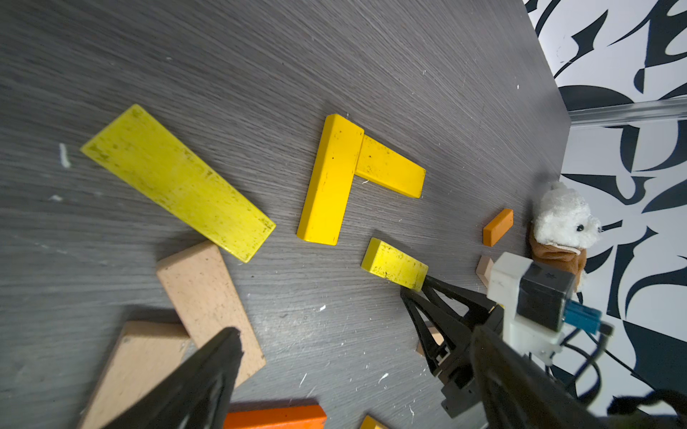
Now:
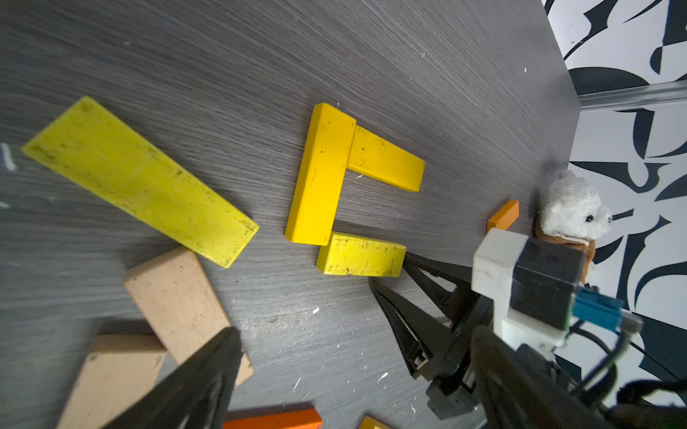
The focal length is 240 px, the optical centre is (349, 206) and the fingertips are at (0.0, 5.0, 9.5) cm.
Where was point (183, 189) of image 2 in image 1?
[212, 188]
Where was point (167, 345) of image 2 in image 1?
[191, 332]
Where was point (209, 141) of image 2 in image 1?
[233, 146]
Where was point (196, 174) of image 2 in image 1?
[222, 175]
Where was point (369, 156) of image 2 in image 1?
[375, 163]
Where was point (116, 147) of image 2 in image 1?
[158, 149]
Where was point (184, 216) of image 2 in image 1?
[212, 213]
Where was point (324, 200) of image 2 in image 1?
[334, 203]
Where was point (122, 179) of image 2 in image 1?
[161, 178]
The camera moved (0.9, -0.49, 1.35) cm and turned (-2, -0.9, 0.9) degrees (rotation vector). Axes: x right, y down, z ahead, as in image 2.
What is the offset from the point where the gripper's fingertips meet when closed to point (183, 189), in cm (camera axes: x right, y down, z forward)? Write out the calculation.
In image 1: (212, 188)
Lens distortion: small
With the camera's turn undone = (212, 188) rotated by (2, 0.9, -0.9) degrees = (216, 182)
Disparity in x = 216 - 183 = 33 px
Pixels from centre = 216 - 349 = -133 px
Depth = (focal length * move right - pixels from centre * move ahead) / disparity = (240 * 0.9 - (-133) * 1.35) / 33 = (216 - (-179.55)) / 33 = 395.55 / 33 = 12.0 cm
Right of the camera = (x - centre x) * depth / focal length = (183 - 349) * 12.0 / 240 = -8.3 cm
Down from the camera = (y - centre y) * depth / focal length = (189 - 206) * 12.0 / 240 = -0.8 cm
Offset = (right, down, depth) - fingertips = (-8.3, -0.8, 12.0) - (0.0, 5.0, 9.5) = (-8.3, -5.8, 2.5) cm
Between the fingers? no
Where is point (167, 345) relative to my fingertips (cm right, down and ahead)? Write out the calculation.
In image 1: (191, 332)
Lens distortion: small
With the camera's turn undone = (191, 332) rotated by (2, 0.9, -0.9) degrees = (201, 323)
Disparity in x = 201 - 167 = 34 px
Pixels from centre = 201 - 349 = -148 px
Depth = (focal length * move right - pixels from centre * move ahead) / disparity = (240 * 0.9 - (-148) * 1.35) / 34 = (216 - (-199.8)) / 34 = 415.8 / 34 = 12.2 cm
Right of the camera ~ -9.3 cm
Down from the camera ~ 6.6 cm
Offset = (right, down, depth) - fingertips = (-9.3, 6.6, 12.2) - (0.0, 5.0, 9.5) = (-9.3, 1.6, 2.7) cm
Between the fingers? no
